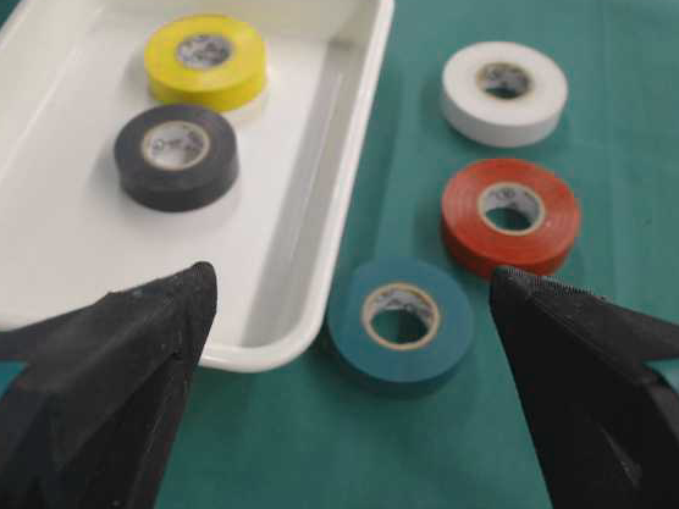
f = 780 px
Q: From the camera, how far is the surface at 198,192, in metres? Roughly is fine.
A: About 0.41 m
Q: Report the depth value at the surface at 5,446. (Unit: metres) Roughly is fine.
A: About 0.09 m
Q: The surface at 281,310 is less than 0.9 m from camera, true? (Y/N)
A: Y
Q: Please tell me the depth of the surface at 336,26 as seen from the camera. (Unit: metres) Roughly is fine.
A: About 0.51 m
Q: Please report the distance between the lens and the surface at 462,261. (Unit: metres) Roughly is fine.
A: About 0.41 m
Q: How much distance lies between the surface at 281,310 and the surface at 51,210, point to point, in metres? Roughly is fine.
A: About 0.14 m
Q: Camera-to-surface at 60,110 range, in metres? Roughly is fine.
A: About 0.47 m
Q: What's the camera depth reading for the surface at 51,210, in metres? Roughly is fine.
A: About 0.42 m
